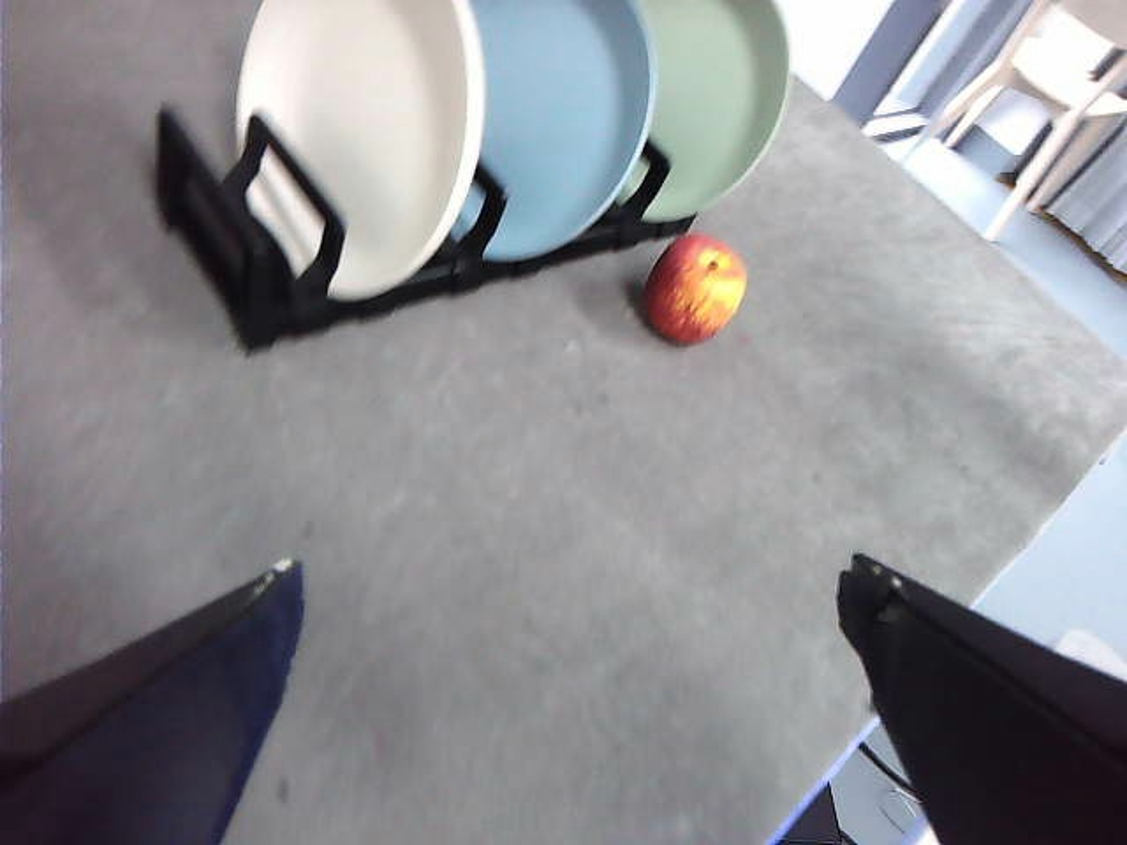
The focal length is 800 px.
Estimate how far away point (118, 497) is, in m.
0.389
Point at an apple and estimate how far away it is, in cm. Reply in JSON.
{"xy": [698, 280], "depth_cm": 57.2}
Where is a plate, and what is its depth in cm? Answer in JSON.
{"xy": [370, 87], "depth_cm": 48.3}
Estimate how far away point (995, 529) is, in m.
0.616
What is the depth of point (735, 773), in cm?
41.5
